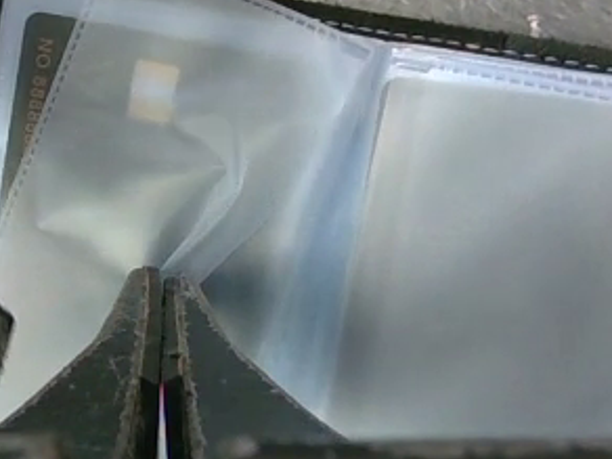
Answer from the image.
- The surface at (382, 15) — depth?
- 0.143 m
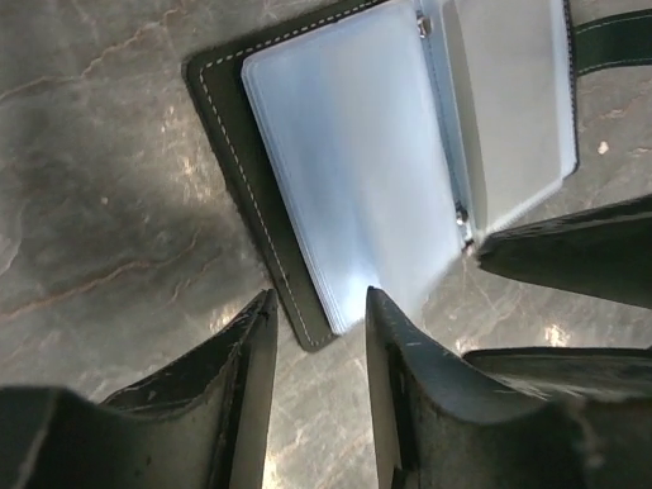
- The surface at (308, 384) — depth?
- 0.182 m
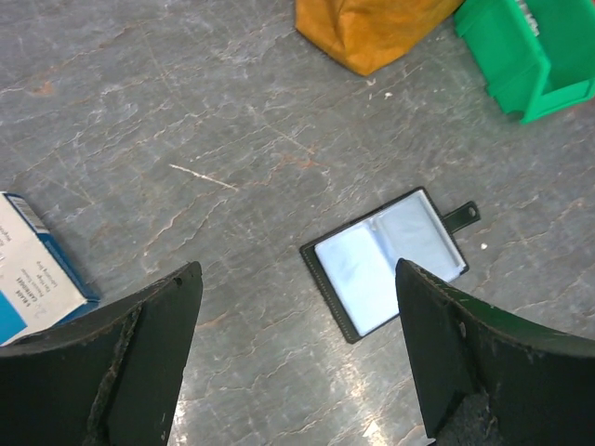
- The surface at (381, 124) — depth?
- 0.410 m
